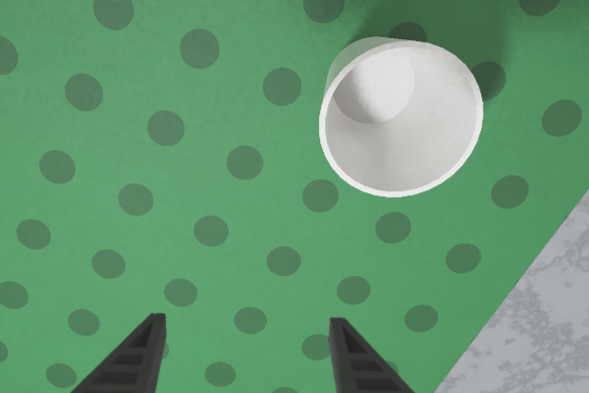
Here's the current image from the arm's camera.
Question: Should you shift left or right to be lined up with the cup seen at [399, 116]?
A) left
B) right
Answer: B) right

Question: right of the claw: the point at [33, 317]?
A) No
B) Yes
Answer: A) No

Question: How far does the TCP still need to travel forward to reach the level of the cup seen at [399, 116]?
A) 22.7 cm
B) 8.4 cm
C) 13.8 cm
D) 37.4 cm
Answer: A) 22.7 cm

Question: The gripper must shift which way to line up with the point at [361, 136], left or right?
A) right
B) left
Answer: A) right

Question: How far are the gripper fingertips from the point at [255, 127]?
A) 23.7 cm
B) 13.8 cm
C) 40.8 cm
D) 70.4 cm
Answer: A) 23.7 cm

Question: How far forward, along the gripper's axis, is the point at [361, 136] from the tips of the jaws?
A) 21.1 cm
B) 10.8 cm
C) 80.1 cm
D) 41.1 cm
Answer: A) 21.1 cm

